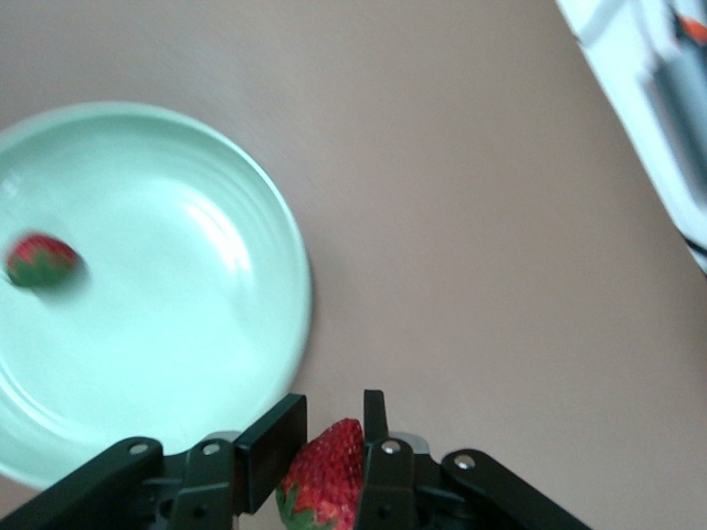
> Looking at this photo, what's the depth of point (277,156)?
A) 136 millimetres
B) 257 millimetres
B
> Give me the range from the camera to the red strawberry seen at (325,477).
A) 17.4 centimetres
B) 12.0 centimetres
B
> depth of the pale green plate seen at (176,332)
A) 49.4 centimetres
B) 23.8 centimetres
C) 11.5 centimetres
B
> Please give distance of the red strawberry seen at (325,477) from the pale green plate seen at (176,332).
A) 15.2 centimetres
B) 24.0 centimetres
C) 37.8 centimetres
A
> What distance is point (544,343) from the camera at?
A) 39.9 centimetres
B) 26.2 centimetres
B
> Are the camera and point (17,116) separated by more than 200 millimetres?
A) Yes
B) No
A
